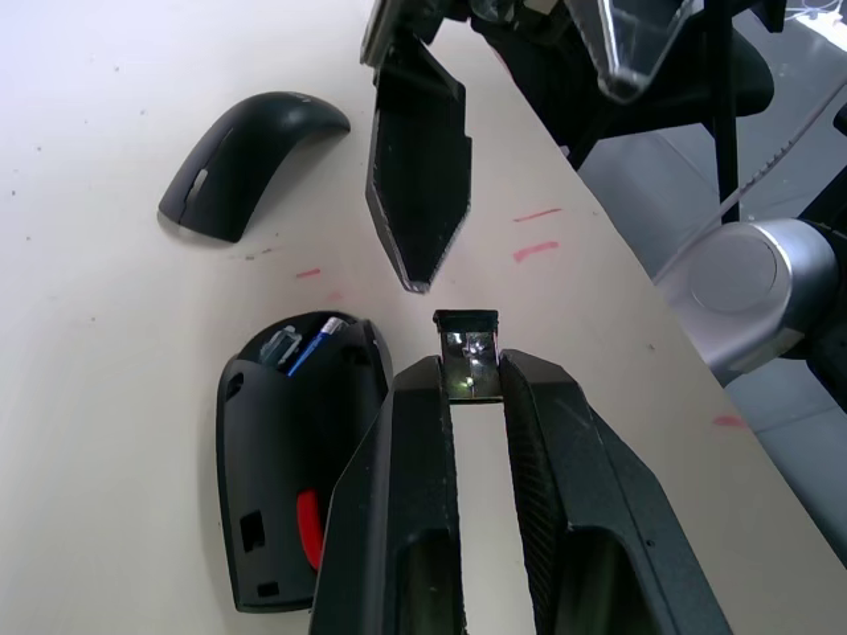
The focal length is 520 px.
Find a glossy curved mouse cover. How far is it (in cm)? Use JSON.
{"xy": [246, 160], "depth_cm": 24.8}
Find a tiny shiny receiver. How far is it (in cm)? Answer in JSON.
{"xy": [470, 357], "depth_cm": 10.0}
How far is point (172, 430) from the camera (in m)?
0.191
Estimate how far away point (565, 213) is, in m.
0.227
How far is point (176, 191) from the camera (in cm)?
25.3
